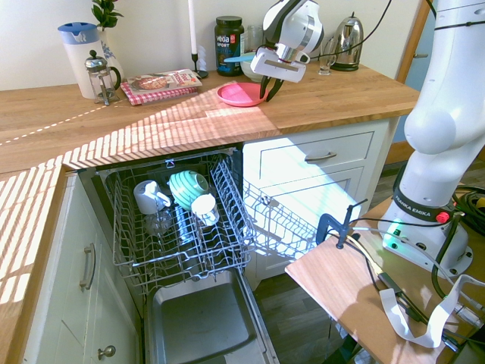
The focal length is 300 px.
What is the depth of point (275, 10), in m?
0.810
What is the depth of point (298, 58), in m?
0.998
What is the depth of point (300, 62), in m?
1.020
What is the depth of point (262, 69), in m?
1.005
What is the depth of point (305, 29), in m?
0.838
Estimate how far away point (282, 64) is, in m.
1.016
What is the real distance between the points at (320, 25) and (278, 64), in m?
0.197
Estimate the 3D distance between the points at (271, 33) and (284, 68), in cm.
20.4
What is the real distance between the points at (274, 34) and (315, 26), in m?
0.121
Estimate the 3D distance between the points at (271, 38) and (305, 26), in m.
0.099
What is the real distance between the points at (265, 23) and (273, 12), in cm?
3.5
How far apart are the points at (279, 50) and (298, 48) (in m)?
0.104
